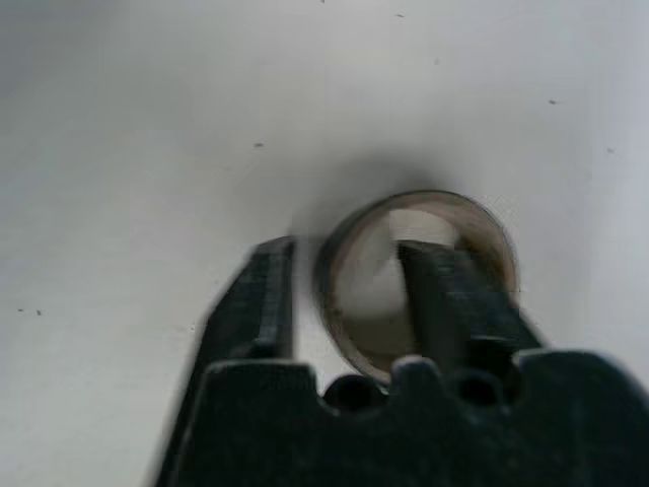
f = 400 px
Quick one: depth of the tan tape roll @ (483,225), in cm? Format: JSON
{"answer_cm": 11.7}
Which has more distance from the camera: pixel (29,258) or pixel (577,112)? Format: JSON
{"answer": "pixel (577,112)"}
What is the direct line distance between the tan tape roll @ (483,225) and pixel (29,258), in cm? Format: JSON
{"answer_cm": 12.3}
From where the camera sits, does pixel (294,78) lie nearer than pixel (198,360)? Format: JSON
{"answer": false}
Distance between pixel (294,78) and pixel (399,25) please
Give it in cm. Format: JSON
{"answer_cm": 3.5}
